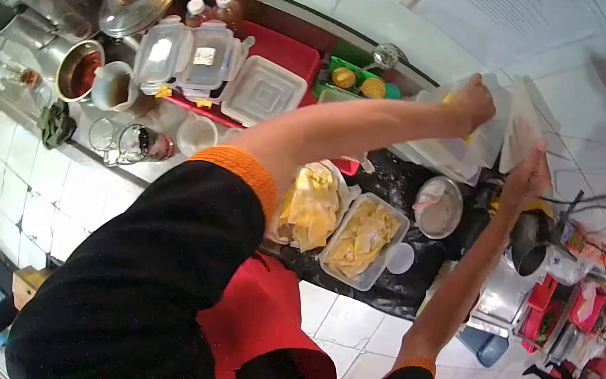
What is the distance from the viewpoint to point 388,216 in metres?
0.764

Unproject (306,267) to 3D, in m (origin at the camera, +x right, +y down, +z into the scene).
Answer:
(0.009, 0.213, 0.738)

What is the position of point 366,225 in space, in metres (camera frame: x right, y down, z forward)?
(0.172, 0.095, 0.728)

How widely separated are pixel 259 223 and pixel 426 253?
2.366 feet

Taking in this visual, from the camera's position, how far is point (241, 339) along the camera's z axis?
201 mm

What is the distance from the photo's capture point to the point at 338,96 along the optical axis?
0.593 metres

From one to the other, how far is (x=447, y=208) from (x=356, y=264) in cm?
34.4

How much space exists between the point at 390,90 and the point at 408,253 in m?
0.442

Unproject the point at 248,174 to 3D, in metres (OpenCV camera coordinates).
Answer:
(-0.042, -0.012, 0.213)

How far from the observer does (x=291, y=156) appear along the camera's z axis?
0.883ft

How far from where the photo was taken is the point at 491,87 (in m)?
0.469

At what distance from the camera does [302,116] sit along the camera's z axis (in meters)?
0.275

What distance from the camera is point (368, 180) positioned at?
0.751 m

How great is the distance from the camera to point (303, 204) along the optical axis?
0.678m

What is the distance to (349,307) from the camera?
1732 mm
